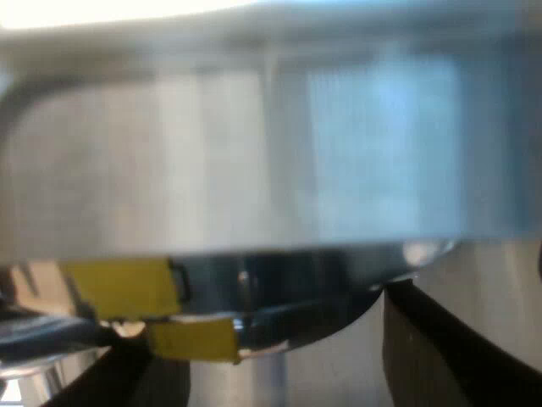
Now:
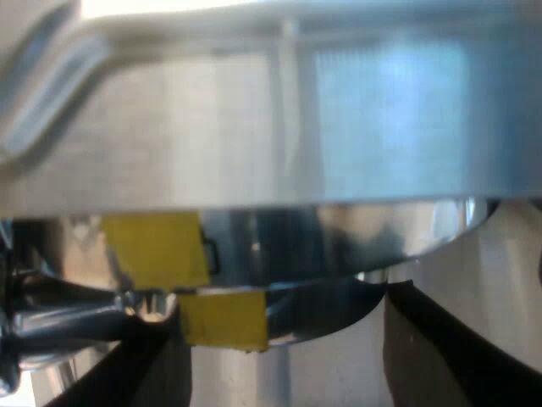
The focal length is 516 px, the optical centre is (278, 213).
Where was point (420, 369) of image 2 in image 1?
on the gripper
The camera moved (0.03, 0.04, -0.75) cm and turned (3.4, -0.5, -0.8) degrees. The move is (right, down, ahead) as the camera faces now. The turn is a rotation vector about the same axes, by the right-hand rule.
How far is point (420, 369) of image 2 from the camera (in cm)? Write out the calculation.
Match in image 1: it moves with the camera, so can't triangulate
Estimated depth: about 9.5 cm
